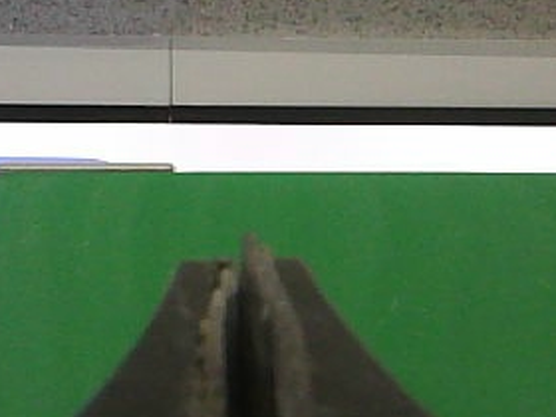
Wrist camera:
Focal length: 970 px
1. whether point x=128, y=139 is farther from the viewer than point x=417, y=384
yes
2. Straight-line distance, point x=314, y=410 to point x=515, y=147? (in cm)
roughly 49.0 centimeters
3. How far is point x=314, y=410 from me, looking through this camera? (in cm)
roughly 8.4 centimeters
